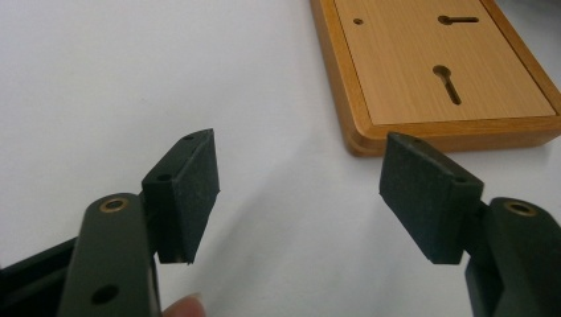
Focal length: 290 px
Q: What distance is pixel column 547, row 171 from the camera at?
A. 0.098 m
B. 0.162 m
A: B.
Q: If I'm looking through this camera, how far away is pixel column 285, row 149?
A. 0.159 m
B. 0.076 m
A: A.
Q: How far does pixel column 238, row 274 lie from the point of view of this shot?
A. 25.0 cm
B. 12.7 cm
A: B.
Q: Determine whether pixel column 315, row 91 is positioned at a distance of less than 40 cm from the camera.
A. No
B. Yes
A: B.
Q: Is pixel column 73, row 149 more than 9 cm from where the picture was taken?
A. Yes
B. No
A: A.
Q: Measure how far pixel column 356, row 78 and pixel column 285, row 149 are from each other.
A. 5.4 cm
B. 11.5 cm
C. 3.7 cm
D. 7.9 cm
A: A.
